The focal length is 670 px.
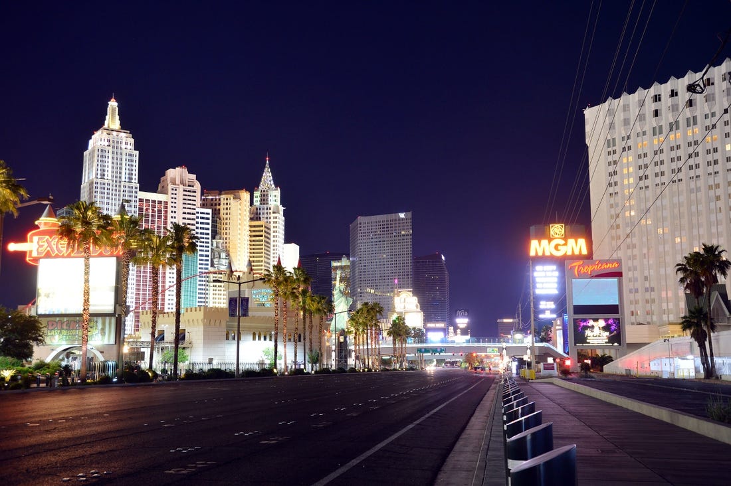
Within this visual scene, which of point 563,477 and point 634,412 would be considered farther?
point 634,412

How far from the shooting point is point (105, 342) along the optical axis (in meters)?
71.7

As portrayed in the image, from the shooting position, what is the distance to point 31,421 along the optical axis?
19.0 metres

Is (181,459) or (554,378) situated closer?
(181,459)

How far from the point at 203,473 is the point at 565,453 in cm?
804

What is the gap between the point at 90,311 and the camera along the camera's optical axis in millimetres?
70250

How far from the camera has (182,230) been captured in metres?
66.3

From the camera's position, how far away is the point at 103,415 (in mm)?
21609

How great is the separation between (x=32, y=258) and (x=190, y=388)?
3892 centimetres

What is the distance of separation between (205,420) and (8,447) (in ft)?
24.1

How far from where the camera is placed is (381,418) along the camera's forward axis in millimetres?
22141

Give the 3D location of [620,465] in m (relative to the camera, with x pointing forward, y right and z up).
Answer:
(10.59, 4.00, -3.49)

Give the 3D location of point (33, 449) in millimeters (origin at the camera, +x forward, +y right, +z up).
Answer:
(12977, -6387, -3983)

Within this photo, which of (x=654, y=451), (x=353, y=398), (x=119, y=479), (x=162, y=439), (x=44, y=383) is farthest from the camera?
(x=44, y=383)

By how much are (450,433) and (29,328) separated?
60.8 m

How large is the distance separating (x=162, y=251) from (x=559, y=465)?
63800 millimetres

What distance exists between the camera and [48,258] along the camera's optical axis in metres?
72.1

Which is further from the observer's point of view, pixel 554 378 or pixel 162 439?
pixel 554 378

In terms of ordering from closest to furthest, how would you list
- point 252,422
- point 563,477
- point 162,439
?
point 563,477, point 162,439, point 252,422

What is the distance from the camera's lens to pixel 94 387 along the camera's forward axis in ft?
152

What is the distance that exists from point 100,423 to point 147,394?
63.5 ft

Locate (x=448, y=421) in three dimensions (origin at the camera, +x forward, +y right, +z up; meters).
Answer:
(22.47, 2.76, -5.97)

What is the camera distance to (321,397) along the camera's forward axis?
34.6m
